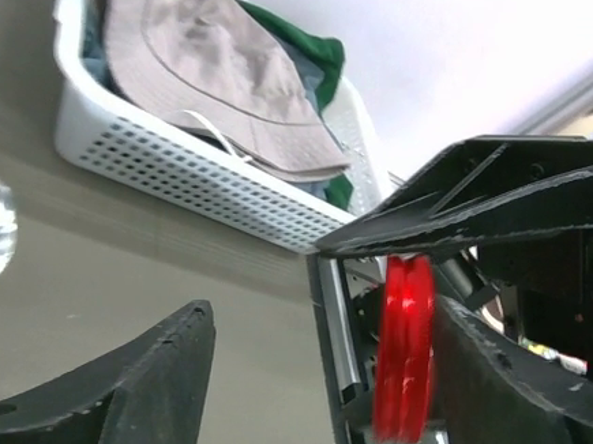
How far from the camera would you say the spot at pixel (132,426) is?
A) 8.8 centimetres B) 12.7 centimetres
A)

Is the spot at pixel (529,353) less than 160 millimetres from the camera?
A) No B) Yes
B)

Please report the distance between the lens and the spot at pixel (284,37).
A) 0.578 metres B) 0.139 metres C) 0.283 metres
A)

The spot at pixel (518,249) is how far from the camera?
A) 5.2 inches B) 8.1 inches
B)

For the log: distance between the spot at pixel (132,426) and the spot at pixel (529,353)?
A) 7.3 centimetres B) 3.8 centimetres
A)

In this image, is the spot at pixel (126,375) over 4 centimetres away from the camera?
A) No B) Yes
B)

